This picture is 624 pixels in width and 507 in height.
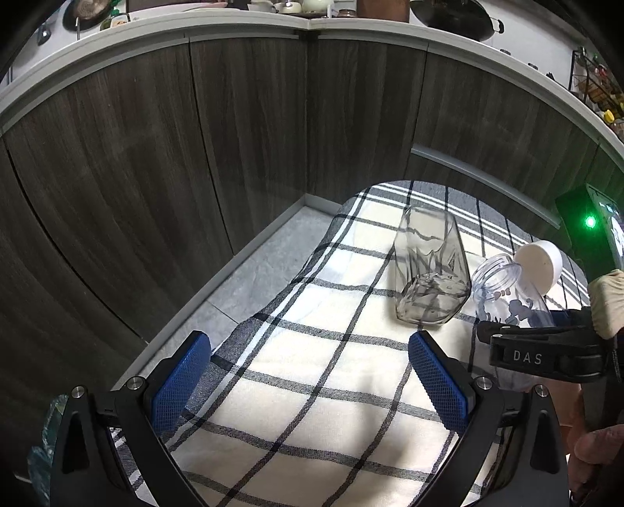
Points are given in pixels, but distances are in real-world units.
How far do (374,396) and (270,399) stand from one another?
0.077 metres

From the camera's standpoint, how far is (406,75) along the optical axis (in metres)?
0.477

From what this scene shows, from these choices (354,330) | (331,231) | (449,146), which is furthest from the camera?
(449,146)

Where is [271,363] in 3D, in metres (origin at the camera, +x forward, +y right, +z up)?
(0.173, -0.029, -0.076)

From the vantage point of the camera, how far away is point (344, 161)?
808 mm

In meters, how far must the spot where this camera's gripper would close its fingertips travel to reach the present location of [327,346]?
0.064

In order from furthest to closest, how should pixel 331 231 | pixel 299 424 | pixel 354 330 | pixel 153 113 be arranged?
1. pixel 153 113
2. pixel 331 231
3. pixel 354 330
4. pixel 299 424

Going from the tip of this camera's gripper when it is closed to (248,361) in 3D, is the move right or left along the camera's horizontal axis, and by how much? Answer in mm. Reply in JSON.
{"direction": "left", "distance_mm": 47}

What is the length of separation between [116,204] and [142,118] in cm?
17.0

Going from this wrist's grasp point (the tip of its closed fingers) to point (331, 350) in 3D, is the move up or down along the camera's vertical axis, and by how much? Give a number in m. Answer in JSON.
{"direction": "down", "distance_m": 0.033}

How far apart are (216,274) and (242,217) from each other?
19.9cm

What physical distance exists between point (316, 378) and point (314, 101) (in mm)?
836

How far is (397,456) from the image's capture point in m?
0.123

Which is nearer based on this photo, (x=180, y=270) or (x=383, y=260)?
(x=383, y=260)

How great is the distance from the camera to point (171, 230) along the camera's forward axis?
496mm

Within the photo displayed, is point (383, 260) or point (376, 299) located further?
point (383, 260)

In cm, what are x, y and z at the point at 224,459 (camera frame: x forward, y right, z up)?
(11.7, -5.9, -13.4)

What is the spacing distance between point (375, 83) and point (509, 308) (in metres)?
0.704

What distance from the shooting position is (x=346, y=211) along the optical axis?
0.986 ft

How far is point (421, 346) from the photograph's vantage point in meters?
0.095

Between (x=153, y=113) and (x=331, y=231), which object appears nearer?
(x=331, y=231)

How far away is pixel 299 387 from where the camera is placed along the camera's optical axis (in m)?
0.161

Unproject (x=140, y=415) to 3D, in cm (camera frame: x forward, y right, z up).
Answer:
(4.7, -5.0, -4.5)

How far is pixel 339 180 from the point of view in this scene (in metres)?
0.880

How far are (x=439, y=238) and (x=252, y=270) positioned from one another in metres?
0.748

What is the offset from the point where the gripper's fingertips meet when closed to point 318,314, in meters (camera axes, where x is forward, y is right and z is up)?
(0.073, 0.008, -0.008)

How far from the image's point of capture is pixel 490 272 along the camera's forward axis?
6.75 inches
